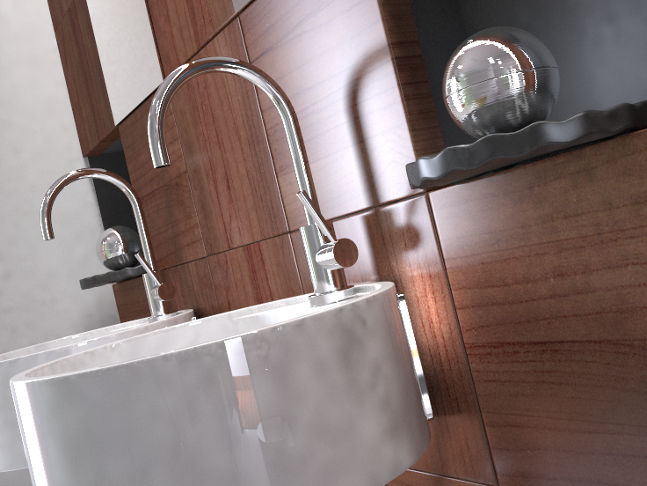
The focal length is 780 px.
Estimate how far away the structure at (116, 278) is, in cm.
176.6
